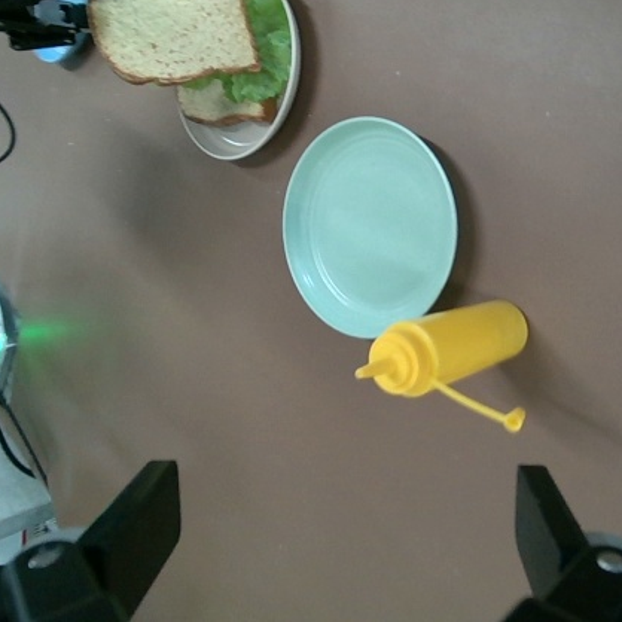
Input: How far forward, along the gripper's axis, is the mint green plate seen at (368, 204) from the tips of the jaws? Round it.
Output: 0.38 metres
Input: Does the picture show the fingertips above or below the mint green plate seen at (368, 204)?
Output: Below
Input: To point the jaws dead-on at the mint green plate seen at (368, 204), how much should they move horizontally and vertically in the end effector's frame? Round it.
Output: Left by 0.01 metres; up by 0.07 metres
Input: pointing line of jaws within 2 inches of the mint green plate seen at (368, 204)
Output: No
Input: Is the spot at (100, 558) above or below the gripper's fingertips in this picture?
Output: Below
